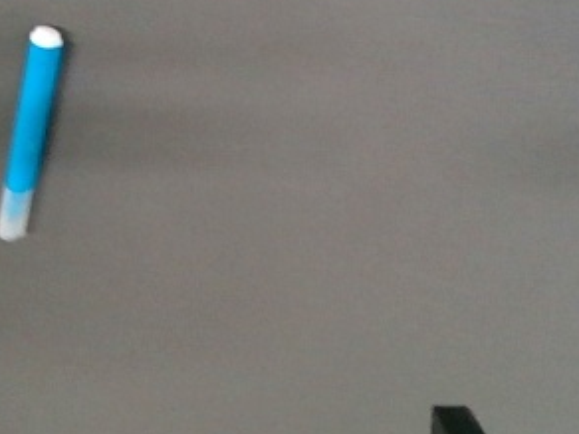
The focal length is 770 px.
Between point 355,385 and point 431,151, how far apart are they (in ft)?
0.553

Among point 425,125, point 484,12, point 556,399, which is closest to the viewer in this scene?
point 484,12

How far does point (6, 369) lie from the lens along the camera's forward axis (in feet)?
1.648

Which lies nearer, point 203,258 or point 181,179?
point 181,179

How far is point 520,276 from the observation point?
1.386ft

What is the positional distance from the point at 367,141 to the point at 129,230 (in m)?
0.143

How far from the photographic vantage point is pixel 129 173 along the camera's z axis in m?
0.407

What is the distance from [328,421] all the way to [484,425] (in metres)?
0.096

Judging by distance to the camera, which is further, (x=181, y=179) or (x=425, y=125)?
(x=181, y=179)

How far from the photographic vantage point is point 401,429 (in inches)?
19.60

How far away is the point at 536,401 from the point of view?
1.552 feet

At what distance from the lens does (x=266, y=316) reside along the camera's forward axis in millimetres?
455

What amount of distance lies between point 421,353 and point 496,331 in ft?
0.147

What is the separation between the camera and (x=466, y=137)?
1.239 feet

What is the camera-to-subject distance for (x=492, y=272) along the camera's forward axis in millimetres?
422

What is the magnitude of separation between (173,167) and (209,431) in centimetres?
20.3

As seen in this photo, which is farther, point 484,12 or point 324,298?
point 324,298

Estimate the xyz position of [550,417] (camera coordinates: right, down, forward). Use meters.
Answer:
(0.156, 0.120, 0.480)

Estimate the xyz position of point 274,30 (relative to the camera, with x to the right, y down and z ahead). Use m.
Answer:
(-0.007, -0.087, 0.354)

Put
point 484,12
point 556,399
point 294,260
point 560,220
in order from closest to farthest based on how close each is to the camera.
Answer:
point 484,12
point 560,220
point 294,260
point 556,399

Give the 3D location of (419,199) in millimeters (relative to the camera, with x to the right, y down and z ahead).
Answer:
(66, -10, 400)

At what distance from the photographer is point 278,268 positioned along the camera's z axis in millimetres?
434

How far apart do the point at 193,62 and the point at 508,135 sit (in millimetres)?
156
